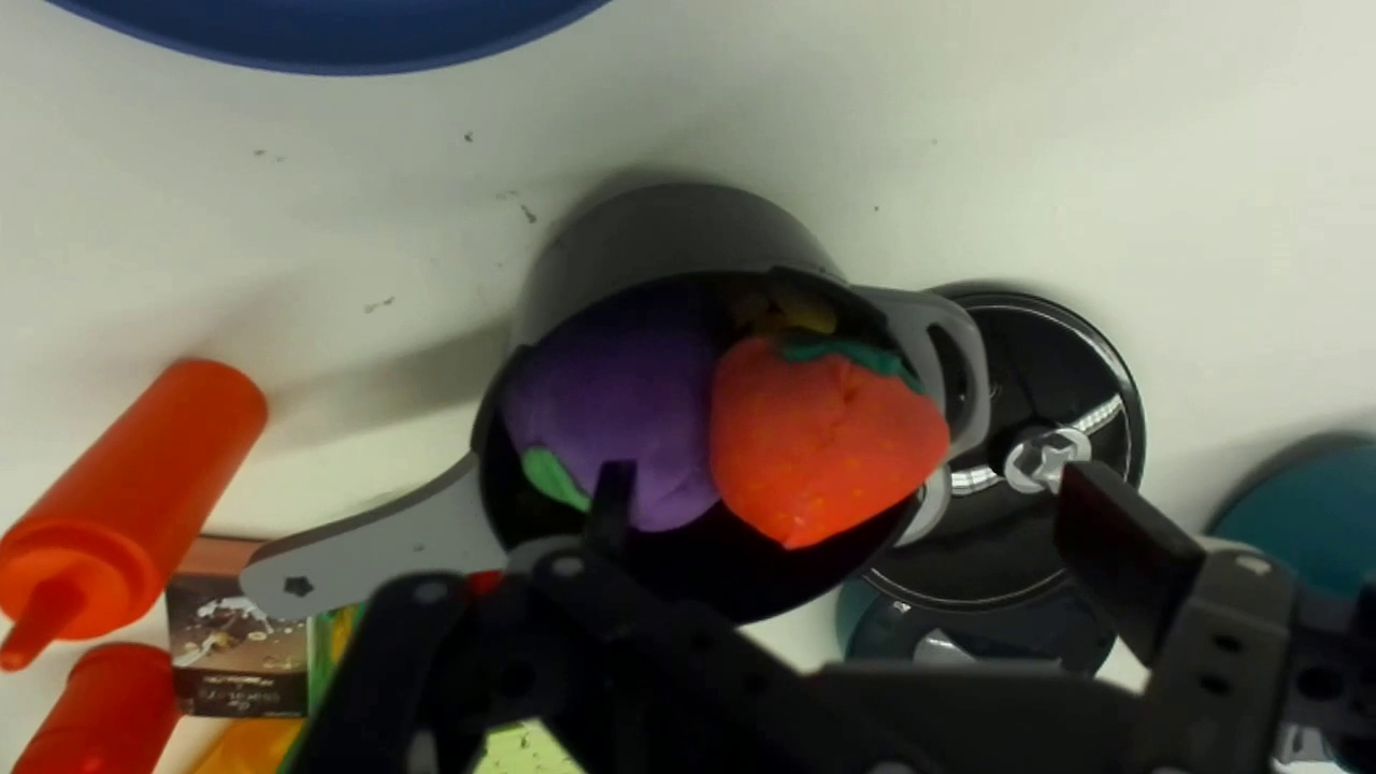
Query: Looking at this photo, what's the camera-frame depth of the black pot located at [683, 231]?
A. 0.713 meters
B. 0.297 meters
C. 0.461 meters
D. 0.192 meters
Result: D
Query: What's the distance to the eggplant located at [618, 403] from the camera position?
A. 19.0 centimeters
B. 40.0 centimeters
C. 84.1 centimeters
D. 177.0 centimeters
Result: A
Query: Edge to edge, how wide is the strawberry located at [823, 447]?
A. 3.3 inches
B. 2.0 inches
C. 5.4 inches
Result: B
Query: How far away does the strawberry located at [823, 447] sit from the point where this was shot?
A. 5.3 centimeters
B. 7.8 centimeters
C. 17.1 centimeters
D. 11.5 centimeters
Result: C
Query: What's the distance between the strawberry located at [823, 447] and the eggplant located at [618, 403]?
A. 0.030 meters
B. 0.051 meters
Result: B
